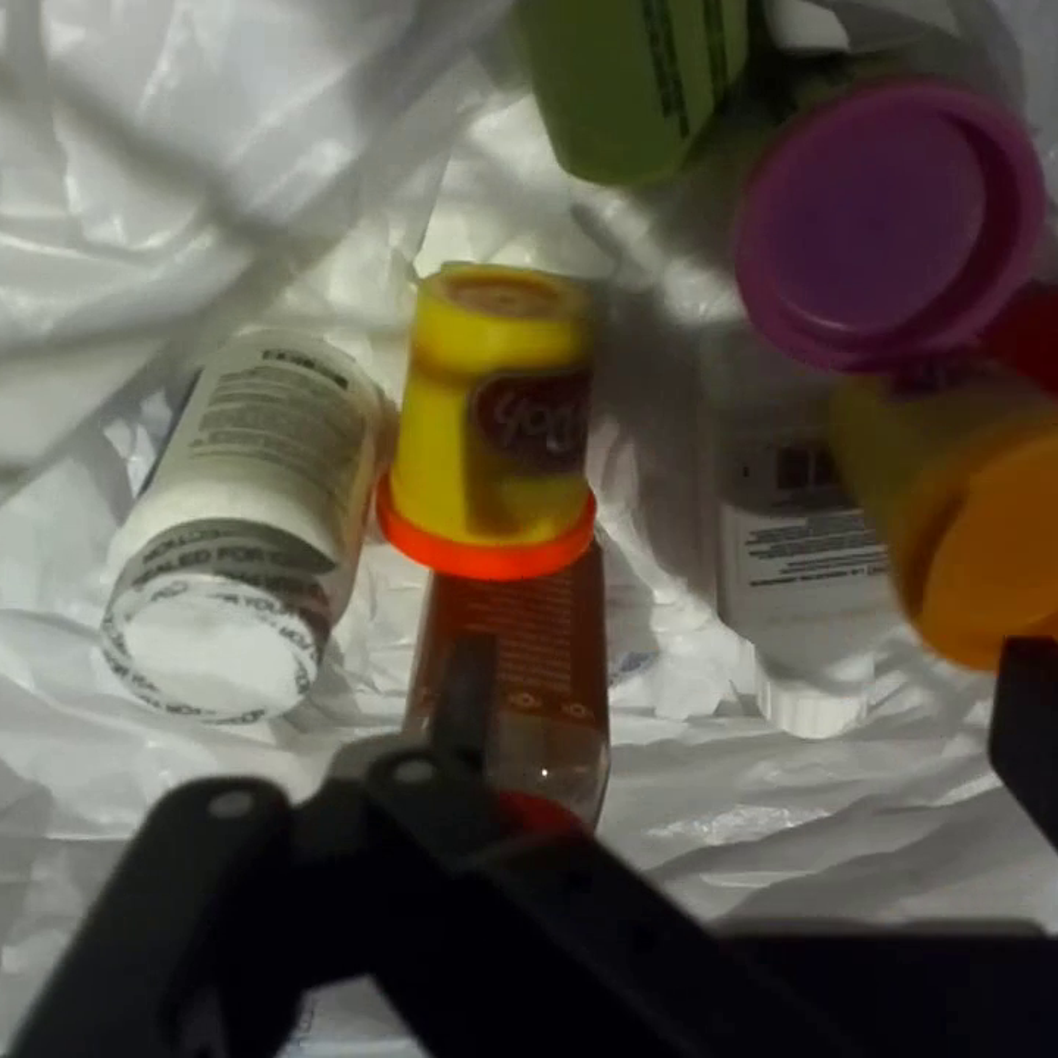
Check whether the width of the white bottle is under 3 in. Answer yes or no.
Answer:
yes
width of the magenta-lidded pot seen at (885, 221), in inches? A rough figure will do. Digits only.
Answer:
2
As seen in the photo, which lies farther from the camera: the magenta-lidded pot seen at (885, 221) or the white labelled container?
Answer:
white labelled container
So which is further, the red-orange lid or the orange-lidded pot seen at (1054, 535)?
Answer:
red-orange lid
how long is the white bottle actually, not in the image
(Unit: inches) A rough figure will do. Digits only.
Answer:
4
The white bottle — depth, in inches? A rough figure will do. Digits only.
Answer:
8
